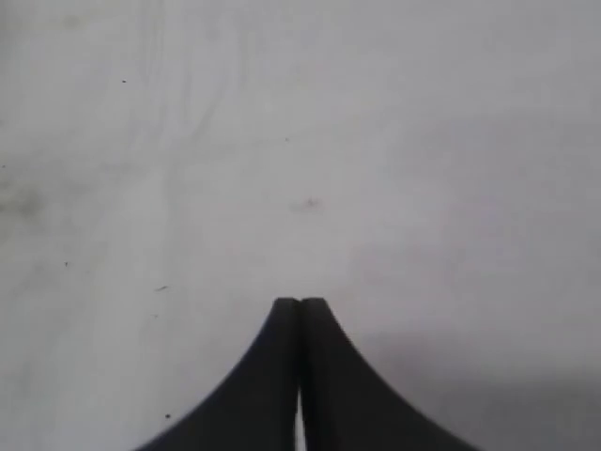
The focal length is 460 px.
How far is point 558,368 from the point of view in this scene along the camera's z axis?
0.511 ft

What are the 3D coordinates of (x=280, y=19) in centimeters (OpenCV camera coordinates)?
(-1.3, -11.5, 28.4)

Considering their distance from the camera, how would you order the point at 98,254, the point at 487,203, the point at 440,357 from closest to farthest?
the point at 440,357 → the point at 487,203 → the point at 98,254

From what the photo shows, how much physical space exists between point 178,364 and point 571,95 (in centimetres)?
20.9

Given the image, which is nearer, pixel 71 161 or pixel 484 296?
pixel 484 296

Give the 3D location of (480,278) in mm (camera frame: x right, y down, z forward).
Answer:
(68, 28, 176)

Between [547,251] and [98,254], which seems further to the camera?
[98,254]

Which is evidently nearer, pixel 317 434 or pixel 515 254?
pixel 317 434

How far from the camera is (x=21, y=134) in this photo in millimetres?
268

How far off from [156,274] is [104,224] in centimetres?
4.2

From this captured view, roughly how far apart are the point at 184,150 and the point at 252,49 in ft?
0.261

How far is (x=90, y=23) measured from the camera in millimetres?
318

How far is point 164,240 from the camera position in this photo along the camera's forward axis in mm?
211

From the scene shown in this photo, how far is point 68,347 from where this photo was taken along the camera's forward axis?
0.191m

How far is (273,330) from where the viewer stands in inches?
3.81

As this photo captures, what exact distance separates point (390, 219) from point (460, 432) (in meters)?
0.083

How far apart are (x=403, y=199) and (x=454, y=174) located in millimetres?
25

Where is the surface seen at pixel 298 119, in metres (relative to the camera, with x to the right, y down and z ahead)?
(-0.002, -0.044, 0.237)

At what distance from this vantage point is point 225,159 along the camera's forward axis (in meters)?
0.231

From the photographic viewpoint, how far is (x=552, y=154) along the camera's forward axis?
0.200 m

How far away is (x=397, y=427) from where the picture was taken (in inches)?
2.58

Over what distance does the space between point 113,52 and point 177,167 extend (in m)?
0.116

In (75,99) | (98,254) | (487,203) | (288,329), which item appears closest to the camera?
(288,329)
